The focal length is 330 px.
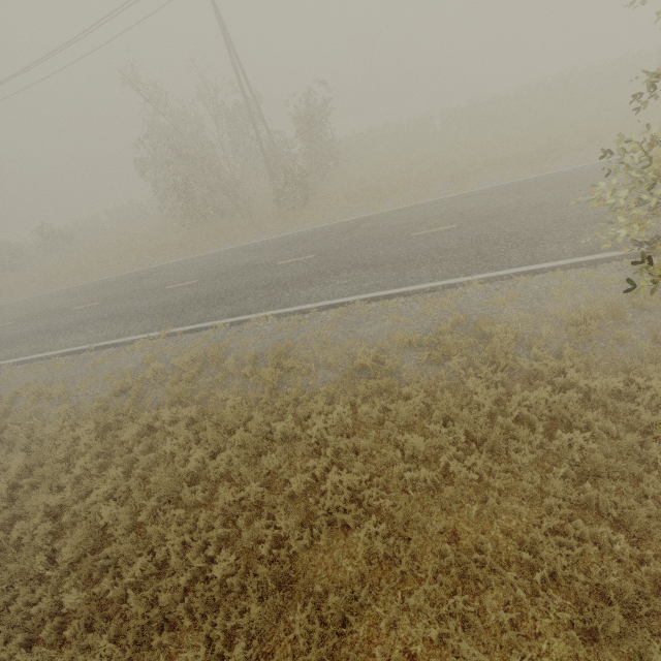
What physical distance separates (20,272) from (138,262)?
15351 mm

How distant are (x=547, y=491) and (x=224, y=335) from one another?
1013 centimetres

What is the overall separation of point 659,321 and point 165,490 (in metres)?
11.6

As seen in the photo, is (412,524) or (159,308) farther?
(159,308)

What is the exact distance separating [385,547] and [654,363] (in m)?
6.62

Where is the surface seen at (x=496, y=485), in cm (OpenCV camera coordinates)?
(283, 266, 565)

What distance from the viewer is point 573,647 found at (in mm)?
4254

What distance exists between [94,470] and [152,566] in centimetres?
372

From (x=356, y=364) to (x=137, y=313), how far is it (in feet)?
37.4

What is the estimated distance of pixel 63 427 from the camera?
10.2 metres

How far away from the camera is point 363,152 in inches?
1043

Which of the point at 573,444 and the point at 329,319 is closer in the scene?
the point at 573,444

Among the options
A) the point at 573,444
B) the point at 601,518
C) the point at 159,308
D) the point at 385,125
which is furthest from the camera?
the point at 385,125

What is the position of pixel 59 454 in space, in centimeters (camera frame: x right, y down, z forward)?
(-756, 347, 922)

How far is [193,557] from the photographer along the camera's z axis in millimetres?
6168

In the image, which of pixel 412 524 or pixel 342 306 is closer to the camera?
pixel 412 524

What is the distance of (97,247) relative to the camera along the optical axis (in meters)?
28.4

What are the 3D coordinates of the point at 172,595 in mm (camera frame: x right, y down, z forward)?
(-2696, 4534, 5656)

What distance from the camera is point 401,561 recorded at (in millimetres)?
5355

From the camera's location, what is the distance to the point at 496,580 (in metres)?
4.87

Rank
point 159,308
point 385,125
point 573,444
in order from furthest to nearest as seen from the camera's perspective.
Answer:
point 385,125, point 159,308, point 573,444

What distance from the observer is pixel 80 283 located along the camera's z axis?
20.9 metres
